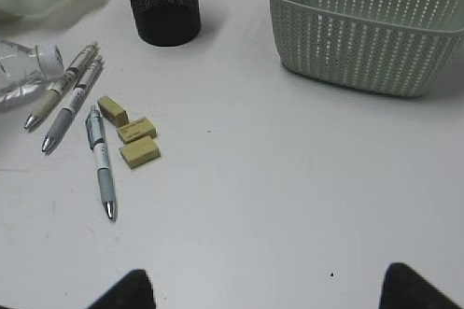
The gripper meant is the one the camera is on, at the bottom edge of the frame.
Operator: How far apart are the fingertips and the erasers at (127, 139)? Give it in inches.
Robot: My estimate: 13.9 in.
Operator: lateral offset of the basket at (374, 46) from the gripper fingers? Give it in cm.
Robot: Best guess: 10.7 cm right.
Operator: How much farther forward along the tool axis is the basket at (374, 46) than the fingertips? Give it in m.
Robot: 0.358 m along the approach axis.
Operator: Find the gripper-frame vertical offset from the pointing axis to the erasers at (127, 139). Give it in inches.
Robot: Move the gripper 1.9 in down.
